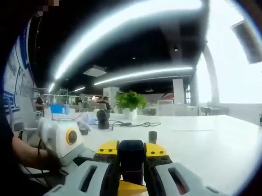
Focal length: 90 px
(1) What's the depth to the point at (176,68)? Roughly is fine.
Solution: 11 feet
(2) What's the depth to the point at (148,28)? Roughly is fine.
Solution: 5 feet
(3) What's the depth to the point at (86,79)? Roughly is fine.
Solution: 15 feet
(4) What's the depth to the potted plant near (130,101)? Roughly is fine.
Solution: 3 feet
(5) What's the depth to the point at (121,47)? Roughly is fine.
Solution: 7 feet
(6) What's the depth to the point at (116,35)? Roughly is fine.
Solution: 6 feet
